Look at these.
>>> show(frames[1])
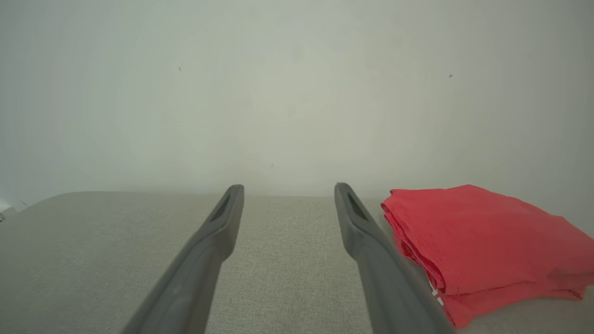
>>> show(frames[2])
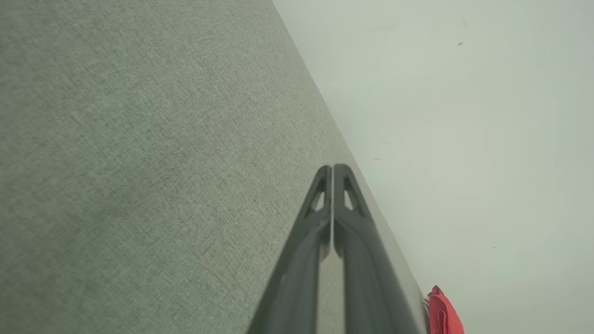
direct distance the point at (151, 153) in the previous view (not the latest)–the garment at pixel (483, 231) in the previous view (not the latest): 73 cm
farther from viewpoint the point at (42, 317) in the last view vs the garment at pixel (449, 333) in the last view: the garment at pixel (449, 333) in the last view
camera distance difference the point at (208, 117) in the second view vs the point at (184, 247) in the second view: 5 cm
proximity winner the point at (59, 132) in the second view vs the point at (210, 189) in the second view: the point at (59, 132) in the second view
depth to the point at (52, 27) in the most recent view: 16 cm
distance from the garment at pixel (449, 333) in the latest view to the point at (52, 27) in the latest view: 70 cm
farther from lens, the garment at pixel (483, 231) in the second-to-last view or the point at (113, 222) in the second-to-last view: the point at (113, 222) in the second-to-last view
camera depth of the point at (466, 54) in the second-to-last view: 41 cm
